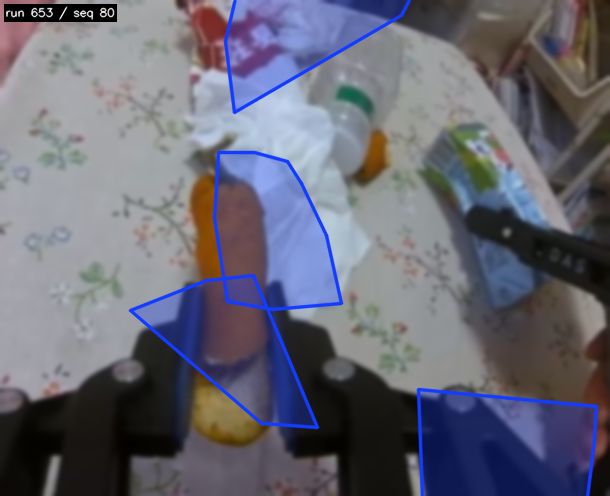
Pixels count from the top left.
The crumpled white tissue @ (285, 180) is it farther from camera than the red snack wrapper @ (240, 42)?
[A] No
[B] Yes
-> [A]
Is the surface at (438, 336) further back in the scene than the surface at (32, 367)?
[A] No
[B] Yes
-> [B]
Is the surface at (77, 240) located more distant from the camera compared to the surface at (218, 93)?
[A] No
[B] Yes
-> [A]
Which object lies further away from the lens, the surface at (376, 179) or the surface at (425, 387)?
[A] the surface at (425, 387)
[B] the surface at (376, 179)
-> [B]
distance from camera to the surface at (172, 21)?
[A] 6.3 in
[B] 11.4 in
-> [B]
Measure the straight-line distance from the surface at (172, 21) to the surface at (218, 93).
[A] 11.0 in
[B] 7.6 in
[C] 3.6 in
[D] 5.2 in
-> [D]
